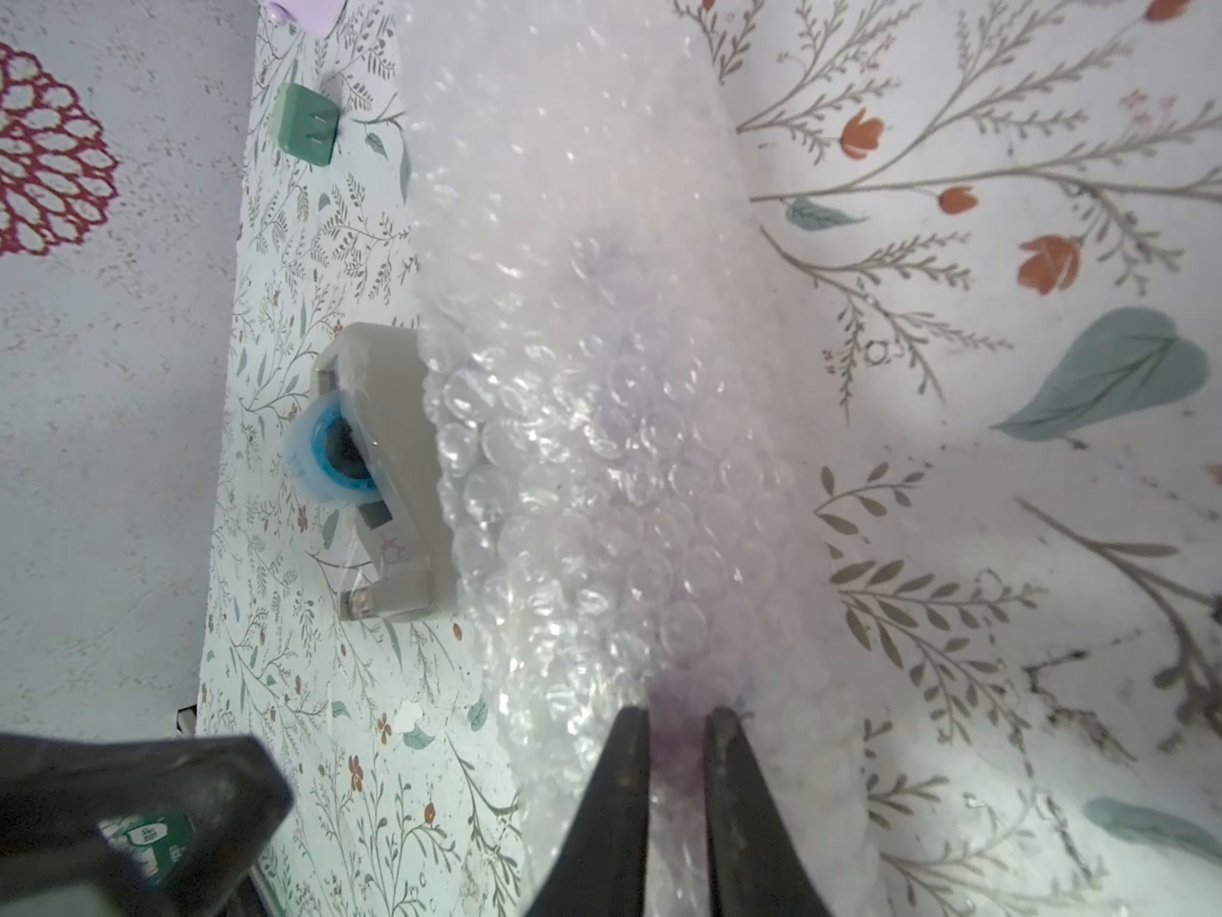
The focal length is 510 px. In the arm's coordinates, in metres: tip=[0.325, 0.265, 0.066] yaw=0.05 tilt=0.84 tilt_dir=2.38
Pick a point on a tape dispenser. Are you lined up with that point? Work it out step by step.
Tape dispenser: pixel (391, 476)
Spot straight below the gripper: (693, 735)
Gap right in the picture ~ -0.150 m
Gap up in the picture ~ 0.051 m
Picture right, in the arm's axes = (cos(yaw), sin(yaw)) = (cos(0.05), sin(0.05)) = (0.999, 0.050)
Picture up, in the arm's axes = (-sin(yaw), cos(yaw)) = (-0.050, 0.999)
Move = gap right * picture right + gap up * picture up = -0.150 * (0.999, 0.050) + 0.051 * (-0.050, 0.999) = (-0.152, 0.043) m
New position = tip + move = (0.325, 0.265) + (-0.152, 0.043) = (0.173, 0.308) m
Length of the move = sqrt((-0.152)**2 + 0.043**2) = 0.158 m
Lined up (within 0.02 m)? 0.158 >= 0.02, so no
